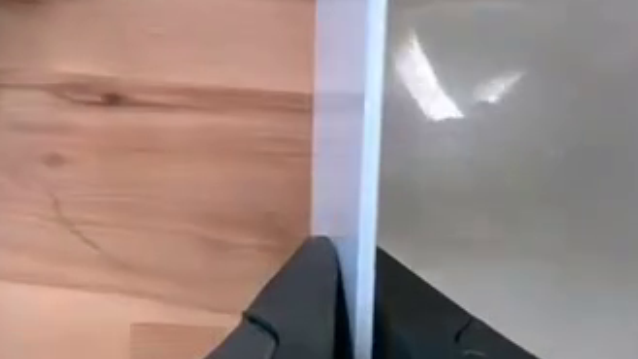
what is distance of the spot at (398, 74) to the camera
The depth is 230 millimeters.

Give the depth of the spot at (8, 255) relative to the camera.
That's 230 millimeters.

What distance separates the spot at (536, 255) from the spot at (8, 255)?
Close to 202 millimeters.

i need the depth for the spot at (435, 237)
It's about 242 millimeters away.

